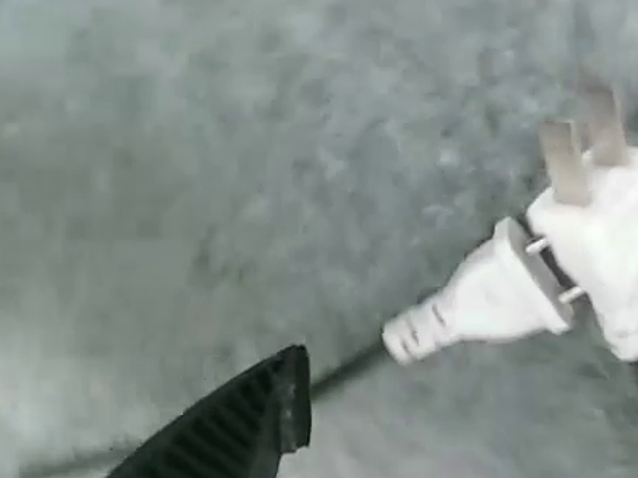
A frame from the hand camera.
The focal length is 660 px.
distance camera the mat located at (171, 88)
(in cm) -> Around 14.9 centimeters.
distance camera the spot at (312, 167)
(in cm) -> Looks like 15.0 centimeters.
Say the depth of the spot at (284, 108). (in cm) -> That's 14.6 centimeters.
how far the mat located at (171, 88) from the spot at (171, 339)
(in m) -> Straight line: 0.065 meters.
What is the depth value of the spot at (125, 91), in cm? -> The depth is 15.1 centimeters.
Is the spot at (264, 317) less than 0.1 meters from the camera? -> nope
